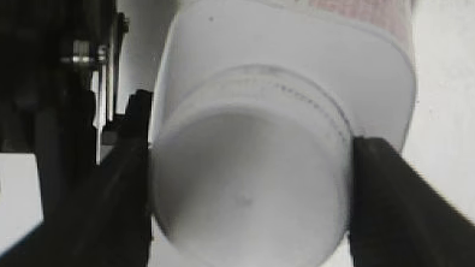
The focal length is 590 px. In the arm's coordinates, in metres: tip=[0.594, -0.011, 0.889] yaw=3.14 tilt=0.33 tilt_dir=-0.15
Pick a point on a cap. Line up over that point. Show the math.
Cap: pixel (247, 189)
Going straight down, the gripper lands at: (253, 183)
Offset right in the picture ≈ 0.002 m
Offset up in the picture ≈ 0.005 m
Picture right, in the arm's axes = (cos(yaw), sin(yaw)) = (cos(3.14), sin(3.14)) = (-1.000, 0.002)
Picture up, in the arm's axes = (-sin(yaw), cos(yaw)) = (-0.002, -1.000)
Move = offset right × picture right + offset up × picture up = 0.002 × (-1.000, 0.002) + 0.005 × (-0.002, -1.000) = (-0.002, -0.005) m
New position = tip + move = (0.594, -0.011) + (-0.002, -0.005) = (0.592, -0.016) m
Distance to move = √((-0.002)² + (-0.005)²) = 0.005 m
Lined up before moving (within 0.02 m)? 0.005 < 0.02, so yes
